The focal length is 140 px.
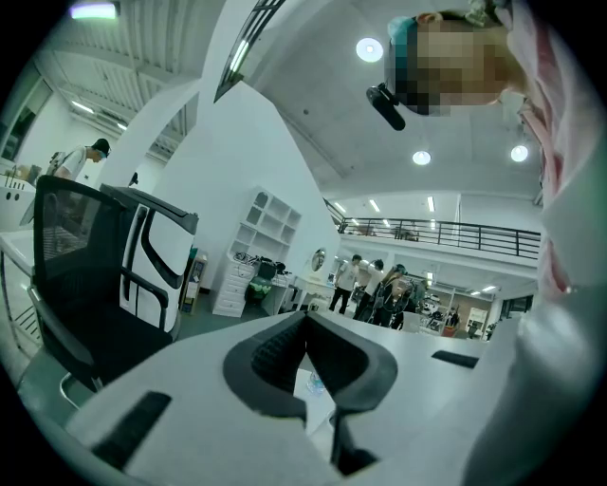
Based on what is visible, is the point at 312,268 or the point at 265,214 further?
the point at 312,268

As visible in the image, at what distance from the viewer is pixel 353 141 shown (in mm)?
4706

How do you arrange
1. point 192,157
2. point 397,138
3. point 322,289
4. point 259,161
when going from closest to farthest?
point 192,157
point 259,161
point 322,289
point 397,138

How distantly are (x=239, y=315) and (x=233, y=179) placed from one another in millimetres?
1960

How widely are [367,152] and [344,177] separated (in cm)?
185.1

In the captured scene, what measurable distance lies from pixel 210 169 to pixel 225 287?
165.0cm

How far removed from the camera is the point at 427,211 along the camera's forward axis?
5396 millimetres

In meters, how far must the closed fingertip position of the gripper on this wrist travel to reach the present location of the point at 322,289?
2.98

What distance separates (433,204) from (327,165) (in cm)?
517.3

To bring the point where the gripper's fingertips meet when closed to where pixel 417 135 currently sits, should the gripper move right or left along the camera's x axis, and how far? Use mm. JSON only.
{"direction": "right", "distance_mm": 3668}

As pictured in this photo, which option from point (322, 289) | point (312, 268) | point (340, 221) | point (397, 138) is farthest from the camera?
point (340, 221)

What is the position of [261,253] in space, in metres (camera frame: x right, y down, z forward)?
(-0.676, 0.193, 2.277)

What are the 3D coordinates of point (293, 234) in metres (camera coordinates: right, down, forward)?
(-0.164, -0.129, 2.538)

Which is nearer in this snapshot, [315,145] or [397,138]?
[397,138]

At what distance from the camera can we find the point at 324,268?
3.53 metres

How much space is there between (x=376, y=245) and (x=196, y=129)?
17.888 feet

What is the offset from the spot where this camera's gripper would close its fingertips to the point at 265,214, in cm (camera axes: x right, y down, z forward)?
(-59.0, -48.9, 203.9)

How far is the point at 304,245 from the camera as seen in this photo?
2.97 meters

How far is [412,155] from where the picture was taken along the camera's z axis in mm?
3917

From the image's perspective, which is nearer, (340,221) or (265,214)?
(265,214)

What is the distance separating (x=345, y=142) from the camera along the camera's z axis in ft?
16.02

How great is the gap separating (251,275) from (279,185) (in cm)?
159.7

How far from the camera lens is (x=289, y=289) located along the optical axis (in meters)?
2.44

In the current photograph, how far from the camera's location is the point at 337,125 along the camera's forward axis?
14.099ft

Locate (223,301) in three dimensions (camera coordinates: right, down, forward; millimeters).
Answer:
(-986, 738, 1570)

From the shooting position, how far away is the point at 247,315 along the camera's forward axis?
6.152 ft

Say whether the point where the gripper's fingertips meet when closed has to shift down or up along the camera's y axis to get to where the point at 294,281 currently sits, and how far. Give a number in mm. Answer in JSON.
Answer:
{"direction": "down", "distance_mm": 769}
